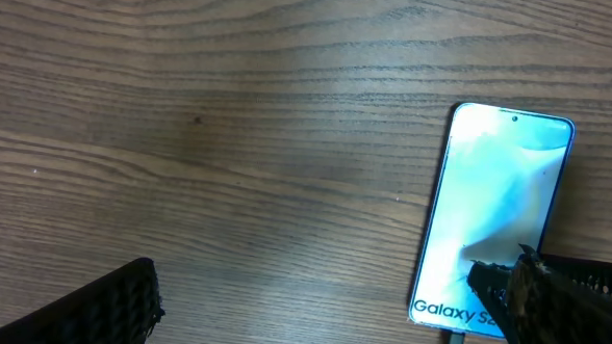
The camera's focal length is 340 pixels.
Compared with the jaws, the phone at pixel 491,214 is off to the right.
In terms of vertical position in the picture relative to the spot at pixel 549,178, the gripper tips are further down.
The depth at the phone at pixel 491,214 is 0.229 m.
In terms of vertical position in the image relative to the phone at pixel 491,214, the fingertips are further down.
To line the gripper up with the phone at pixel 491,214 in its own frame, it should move 0.115 m right and 0.063 m down.
